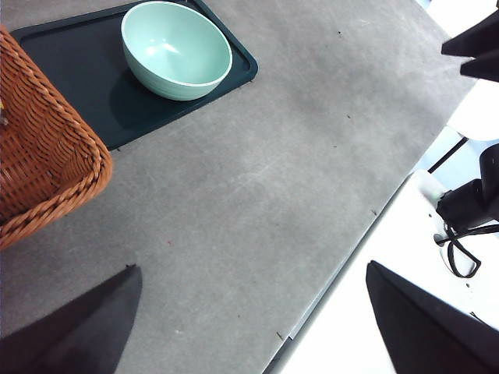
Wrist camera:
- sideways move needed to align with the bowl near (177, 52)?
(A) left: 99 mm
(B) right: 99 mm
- A
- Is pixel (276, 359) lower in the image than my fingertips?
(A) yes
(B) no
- A
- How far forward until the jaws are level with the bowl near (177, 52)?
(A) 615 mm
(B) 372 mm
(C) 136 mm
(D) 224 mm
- B
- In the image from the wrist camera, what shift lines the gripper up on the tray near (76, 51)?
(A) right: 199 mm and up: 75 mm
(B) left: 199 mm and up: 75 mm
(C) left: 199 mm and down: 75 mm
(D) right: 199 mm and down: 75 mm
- B
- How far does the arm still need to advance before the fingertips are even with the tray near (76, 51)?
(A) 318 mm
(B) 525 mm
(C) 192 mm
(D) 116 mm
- A
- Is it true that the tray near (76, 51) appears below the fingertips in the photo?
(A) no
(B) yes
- A
